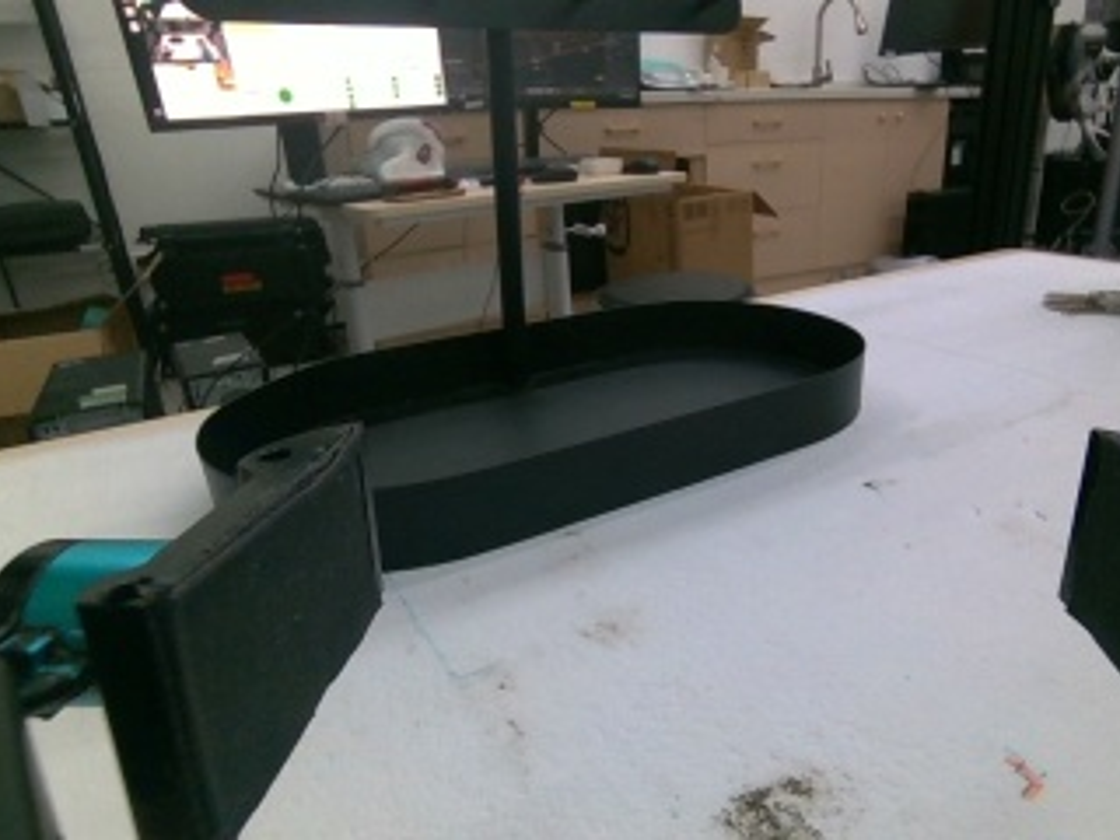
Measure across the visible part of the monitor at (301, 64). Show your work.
Physical size ≈ 58.1 cm
Endpoints: (131, 64), (439, 64)
Apparent size = 439 − 131 = 308 px
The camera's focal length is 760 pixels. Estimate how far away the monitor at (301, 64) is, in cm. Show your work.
Distance from the camera = focal length × physical size / apparent size = 760 × 58.1 / 308 = 143.4 cm
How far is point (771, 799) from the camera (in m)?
0.16
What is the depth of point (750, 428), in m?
0.30
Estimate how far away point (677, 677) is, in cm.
19.6
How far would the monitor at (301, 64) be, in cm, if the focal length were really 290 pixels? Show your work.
Distance from the camera = focal length × physical size / apparent size = 290 × 58.1 / 308 = 54.7 cm
